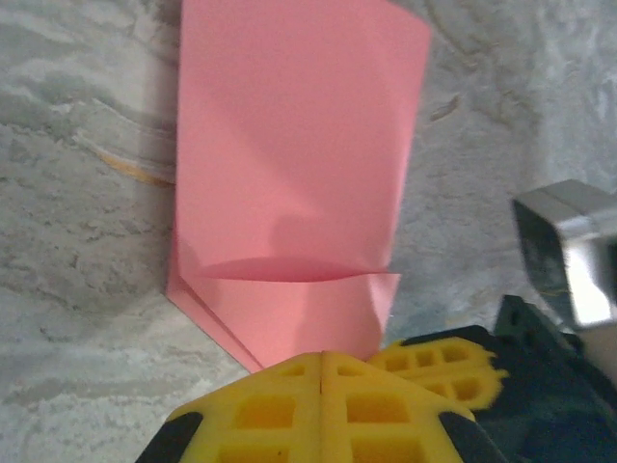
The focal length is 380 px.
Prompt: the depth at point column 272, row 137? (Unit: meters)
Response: That's 0.12 meters.

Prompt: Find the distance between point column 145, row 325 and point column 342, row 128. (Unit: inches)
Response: About 3 inches apart.

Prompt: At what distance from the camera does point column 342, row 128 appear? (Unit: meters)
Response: About 0.13 meters from the camera.

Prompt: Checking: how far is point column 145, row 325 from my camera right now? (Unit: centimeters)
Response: It's 10 centimeters away.

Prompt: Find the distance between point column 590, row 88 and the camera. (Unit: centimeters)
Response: 29 centimeters from the camera.

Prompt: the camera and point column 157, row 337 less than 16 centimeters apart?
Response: Yes.

